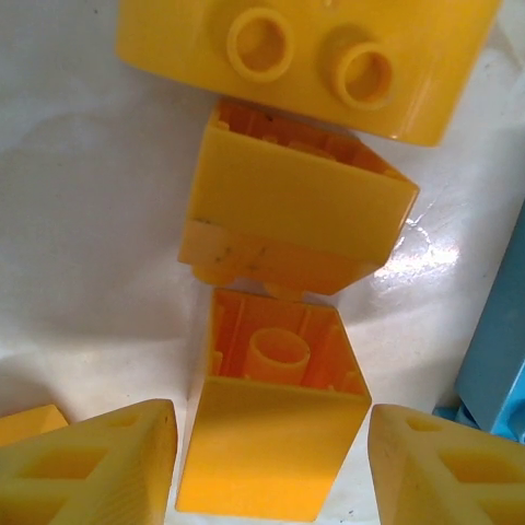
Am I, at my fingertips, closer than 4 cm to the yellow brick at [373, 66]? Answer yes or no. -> No
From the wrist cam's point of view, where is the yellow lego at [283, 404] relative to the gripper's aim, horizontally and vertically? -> You'd go 0.2 cm to the right and 1.4 cm up.
